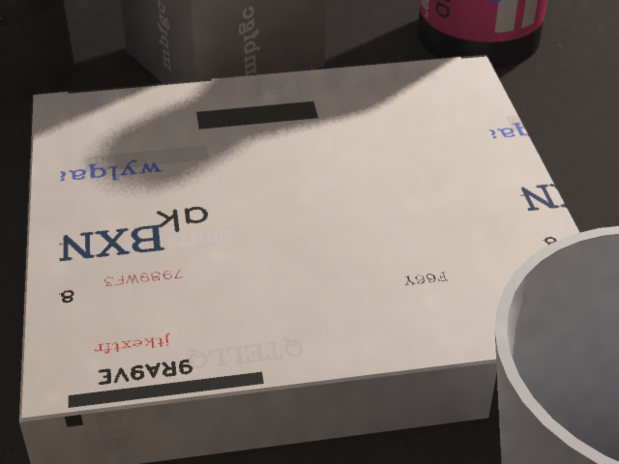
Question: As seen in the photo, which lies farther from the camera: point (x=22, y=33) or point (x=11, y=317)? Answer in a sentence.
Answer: Of point (x=22, y=33) and point (x=11, y=317), the one with the larger depth is point (x=22, y=33).

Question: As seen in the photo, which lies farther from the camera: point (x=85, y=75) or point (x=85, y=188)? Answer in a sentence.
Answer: Of point (x=85, y=75) and point (x=85, y=188), the one with the larger depth is point (x=85, y=75).

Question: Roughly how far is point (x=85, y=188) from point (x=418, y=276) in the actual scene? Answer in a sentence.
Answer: The estimated distance from point (x=418, y=276) to point (x=85, y=188) is 0.129 metres.

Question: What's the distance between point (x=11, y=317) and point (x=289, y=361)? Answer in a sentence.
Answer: The segment joining point (x=11, y=317) and point (x=289, y=361) has a length of 0.116 metres.

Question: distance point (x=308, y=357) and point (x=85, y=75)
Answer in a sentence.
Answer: The straight-line distance between point (x=308, y=357) and point (x=85, y=75) is 0.230 metres.

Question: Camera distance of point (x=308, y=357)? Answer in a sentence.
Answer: The camera sees point (x=308, y=357) at a depth of 0.342 metres.

